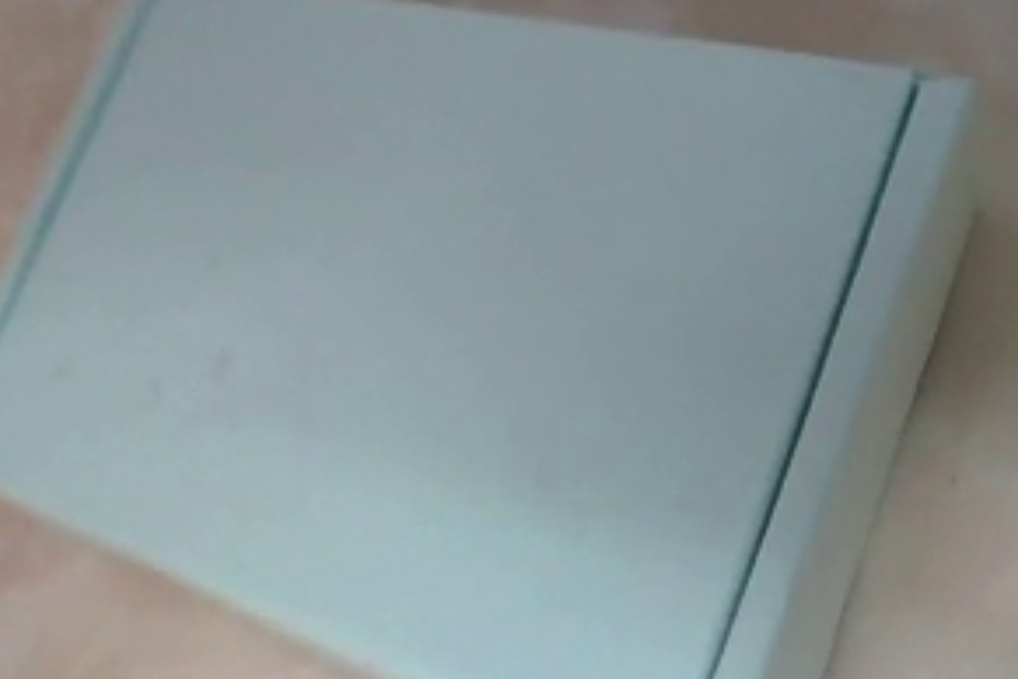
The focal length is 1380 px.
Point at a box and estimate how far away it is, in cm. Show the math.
Pixel: (446, 383)
Edges: (340, 657), (590, 30)
Apparent span = √((590 - 340)² + (657 - 30)²) = 675 px
Physical span ≈ 10.2 cm
Depth = focal length × physical span / apparent span = 1380 × 10.2 / 675 = 20.9 cm
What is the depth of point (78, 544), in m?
0.278
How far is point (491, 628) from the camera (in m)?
0.187
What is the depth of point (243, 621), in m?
0.255
